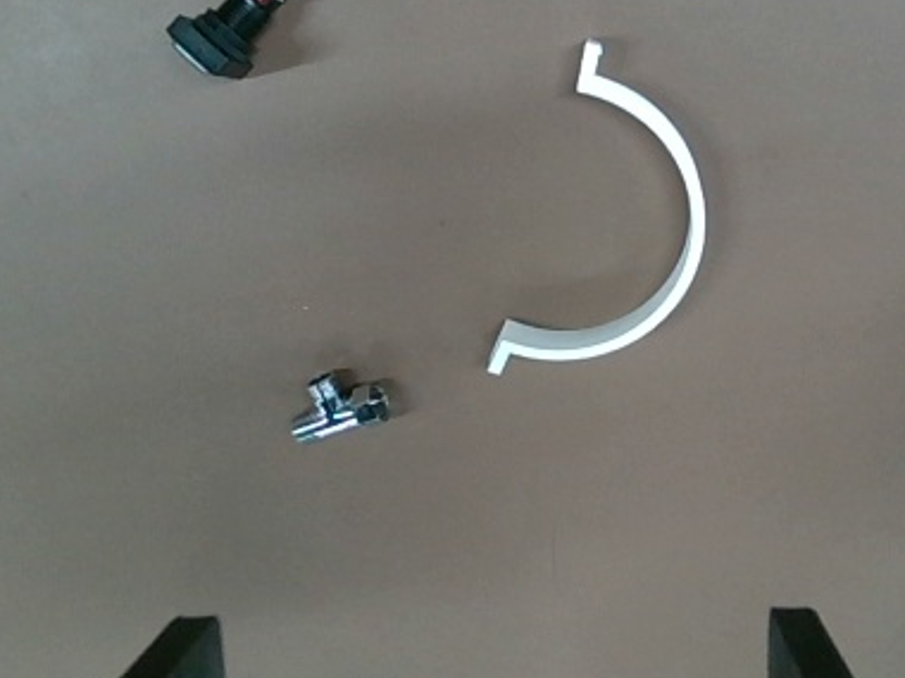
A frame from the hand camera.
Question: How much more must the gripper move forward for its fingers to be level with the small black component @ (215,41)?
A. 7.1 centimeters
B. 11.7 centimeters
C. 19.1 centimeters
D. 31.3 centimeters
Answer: D.

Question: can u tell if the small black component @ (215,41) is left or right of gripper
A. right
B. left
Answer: B.

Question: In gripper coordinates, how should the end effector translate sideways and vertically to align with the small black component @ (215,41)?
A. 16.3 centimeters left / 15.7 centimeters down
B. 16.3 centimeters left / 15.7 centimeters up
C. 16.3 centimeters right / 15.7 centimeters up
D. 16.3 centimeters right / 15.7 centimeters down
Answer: B.

